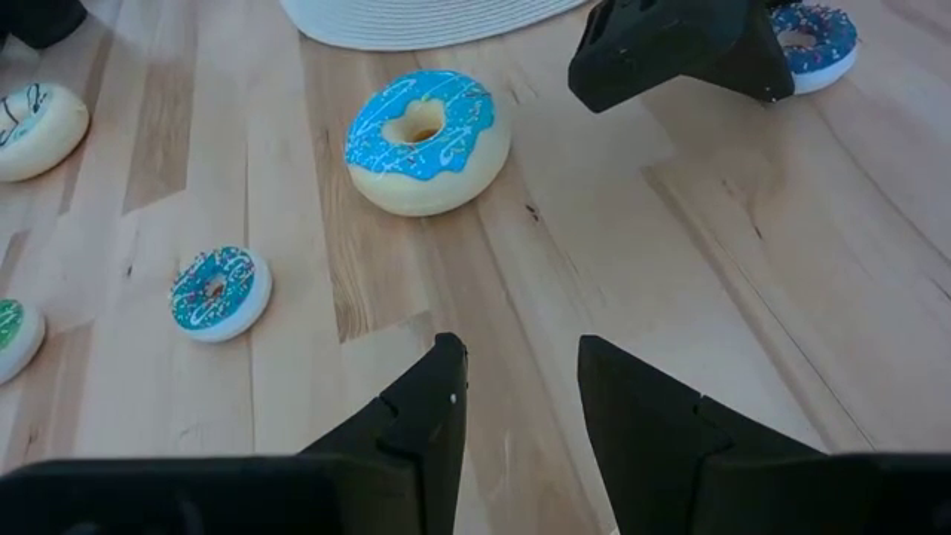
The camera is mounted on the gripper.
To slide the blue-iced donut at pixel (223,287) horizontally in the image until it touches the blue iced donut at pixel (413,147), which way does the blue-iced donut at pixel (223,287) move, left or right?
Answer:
right
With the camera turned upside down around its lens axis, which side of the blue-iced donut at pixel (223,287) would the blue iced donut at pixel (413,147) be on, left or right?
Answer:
left
